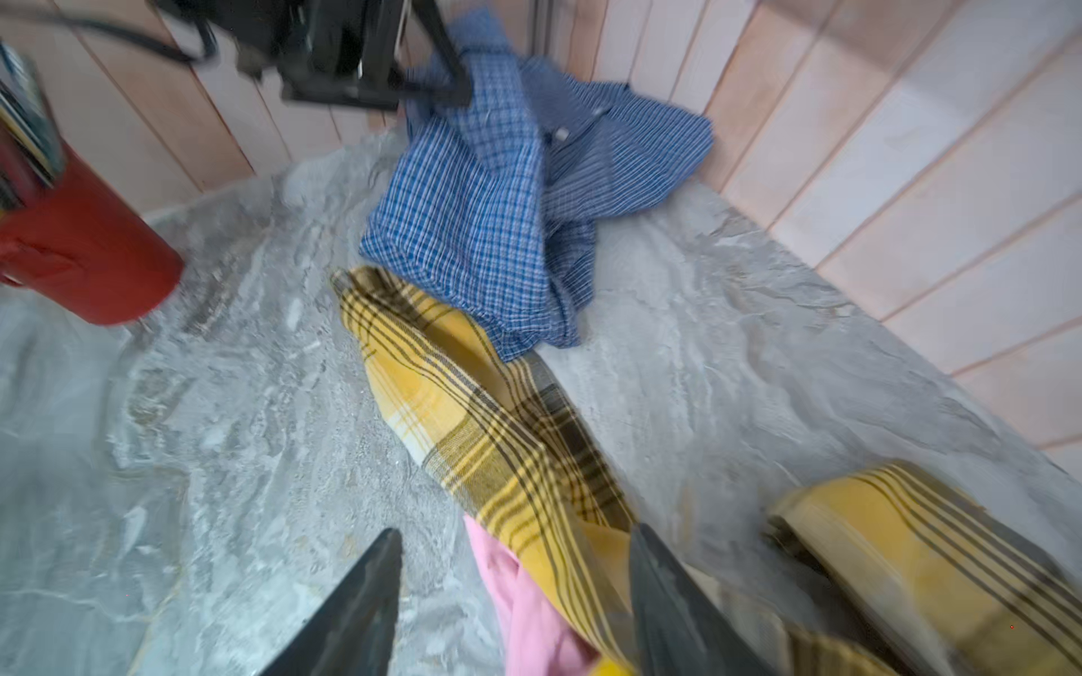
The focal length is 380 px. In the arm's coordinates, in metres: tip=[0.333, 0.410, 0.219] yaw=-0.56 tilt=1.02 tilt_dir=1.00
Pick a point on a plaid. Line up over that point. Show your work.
Plaid: at (482, 416)
Spot straight below the gripper: (508, 570)
Offset right in the image ≈ -0.019 m
Offset up in the image ≈ 0.086 m
Image right, in the arm's axes = (cos(yaw), sin(yaw)) = (cos(-0.56), sin(-0.56)) = (0.847, -0.531)
Image up, in the arm's axes = (-sin(yaw), cos(yaw)) = (0.531, 0.847)
Move = offset right * image right + offset up * image up = -0.019 * (0.847, -0.531) + 0.086 * (0.531, 0.847) = (0.030, 0.083) m
Target = tip + move = (0.333, 0.410) + (0.030, 0.083) = (0.363, 0.493) m
Distance to move = sqrt(0.030^2 + 0.083^2) = 0.088 m
Lined up to begin with (within 0.02 m)? 0.088 >= 0.02, so no
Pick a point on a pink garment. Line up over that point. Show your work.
Pink garment: at (546, 649)
Spot straight below the gripper: (508, 570)
Offset right in the image ≈ 0.024 m
Offset up in the image ≈ -0.038 m
Image right, in the arm's axes = (cos(yaw), sin(yaw)) = (cos(-0.56), sin(-0.56)) = (0.847, -0.531)
Image up, in the arm's axes = (-sin(yaw), cos(yaw)) = (0.531, 0.847)
Move = offset right * image right + offset up * image up = 0.024 * (0.847, -0.531) + (-0.038) * (0.531, 0.847) = (0.000, -0.045) m
Target = tip + move = (0.333, 0.410) + (0.000, -0.045) = (0.333, 0.365) m
Distance to move = sqrt(0.000^2 + (-0.045)^2) = 0.045 m
Lined up to begin with (within 0.02 m)? 0.045 >= 0.02, so no
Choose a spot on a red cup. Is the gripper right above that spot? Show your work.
Red cup: at (80, 249)
Spot straight below the gripper: (508, 570)
Offset right in the image ≈ -0.333 m
Offset up in the image ≈ 0.202 m
Image right, in the arm's axes = (cos(yaw), sin(yaw)) = (cos(-0.56), sin(-0.56)) = (0.847, -0.531)
Image up, in the arm's axes = (-sin(yaw), cos(yaw)) = (0.531, 0.847)
Move = offset right * image right + offset up * image up = -0.333 * (0.847, -0.531) + 0.202 * (0.531, 0.847) = (-0.175, 0.348) m
Target = tip + move = (0.333, 0.410) + (-0.175, 0.348) = (0.158, 0.758) m
Distance to move = sqrt((-0.175)^2 + 0.348^2) = 0.390 m
Lined up (within 0.02 m)? 0.390 >= 0.02, so no
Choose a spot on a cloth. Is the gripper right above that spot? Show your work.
Cloth: at (509, 205)
Spot straight below the gripper: (508, 570)
Offset right in the image ≈ -0.002 m
Offset up in the image ≈ 0.202 m
Image right, in the arm's axes = (cos(yaw), sin(yaw)) = (cos(-0.56), sin(-0.56)) = (0.847, -0.531)
Image up, in the arm's axes = (-sin(yaw), cos(yaw)) = (0.531, 0.847)
Move = offset right * image right + offset up * image up = -0.002 * (0.847, -0.531) + 0.202 * (0.531, 0.847) = (0.106, 0.172) m
Target = tip + move = (0.333, 0.410) + (0.106, 0.172) = (0.439, 0.582) m
Distance to move = sqrt(0.106^2 + 0.172^2) = 0.202 m
Lined up (within 0.02 m)? 0.202 >= 0.02, so no
